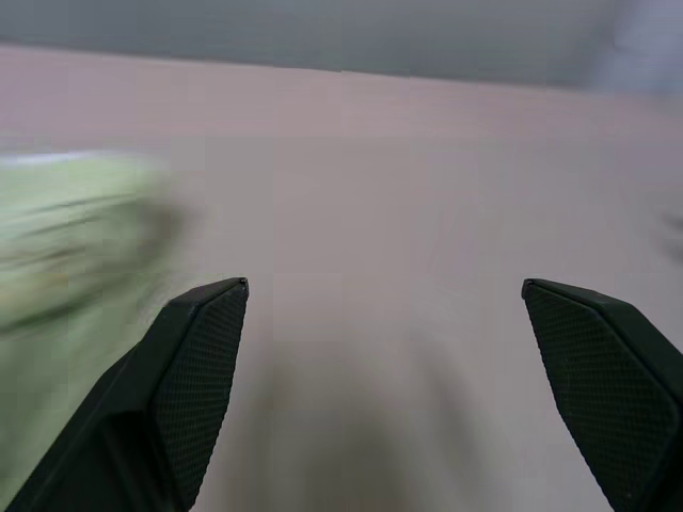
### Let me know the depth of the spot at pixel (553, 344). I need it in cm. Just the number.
9.2

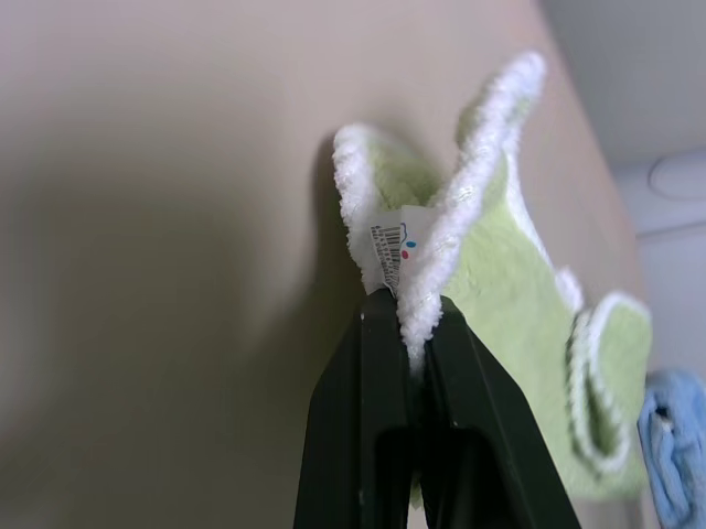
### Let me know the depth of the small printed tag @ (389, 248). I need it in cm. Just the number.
9.1

